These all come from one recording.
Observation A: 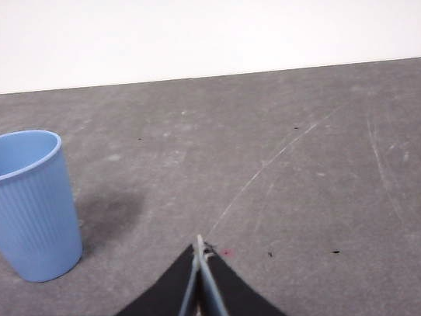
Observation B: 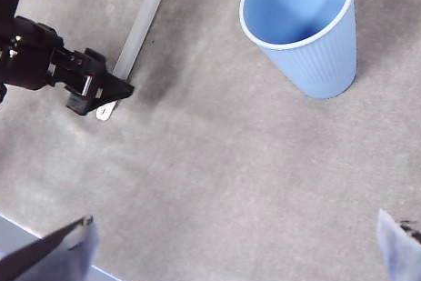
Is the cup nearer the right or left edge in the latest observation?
Right

